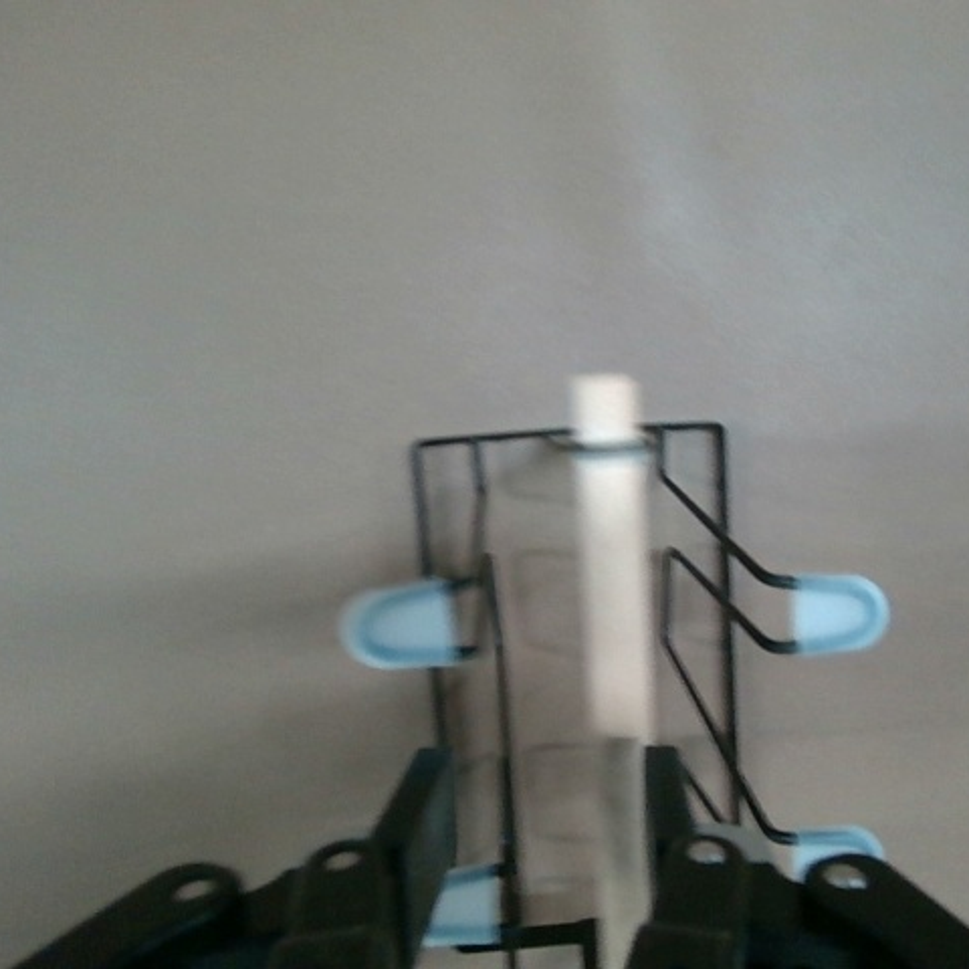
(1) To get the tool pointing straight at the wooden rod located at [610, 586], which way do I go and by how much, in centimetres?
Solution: right by 1.3cm / up by 4.0cm
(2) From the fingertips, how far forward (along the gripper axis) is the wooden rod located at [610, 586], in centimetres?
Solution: about 1.5cm
